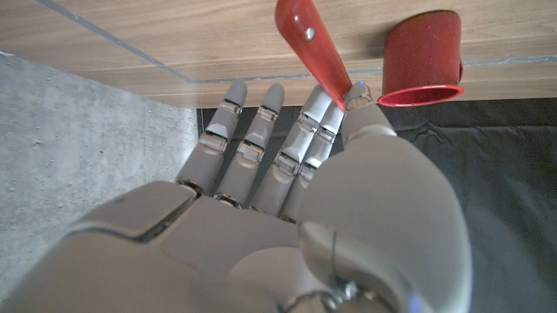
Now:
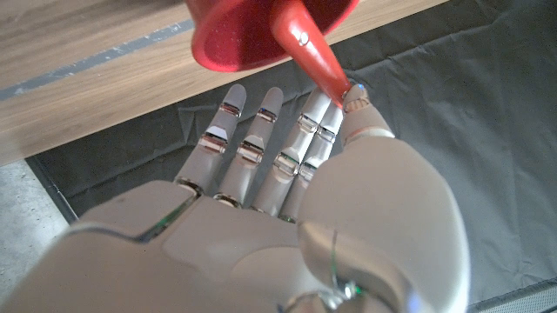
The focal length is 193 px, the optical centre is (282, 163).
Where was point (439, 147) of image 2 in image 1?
[506, 220]
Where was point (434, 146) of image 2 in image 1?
[501, 217]
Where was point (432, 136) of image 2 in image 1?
[501, 207]
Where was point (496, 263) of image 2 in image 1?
out of view
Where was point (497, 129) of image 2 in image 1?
out of view
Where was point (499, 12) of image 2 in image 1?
out of view
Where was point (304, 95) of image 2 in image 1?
hidden
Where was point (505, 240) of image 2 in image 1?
out of view
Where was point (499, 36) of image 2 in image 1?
out of view
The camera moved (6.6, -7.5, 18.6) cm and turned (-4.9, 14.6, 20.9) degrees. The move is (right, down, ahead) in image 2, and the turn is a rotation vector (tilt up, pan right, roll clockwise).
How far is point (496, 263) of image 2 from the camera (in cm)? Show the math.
In image 1: out of view, so can't triangulate
Estimated depth ≈ 58.5 cm
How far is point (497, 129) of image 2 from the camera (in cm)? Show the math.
In image 1: out of view, so can't triangulate
Estimated depth ≈ 52.7 cm
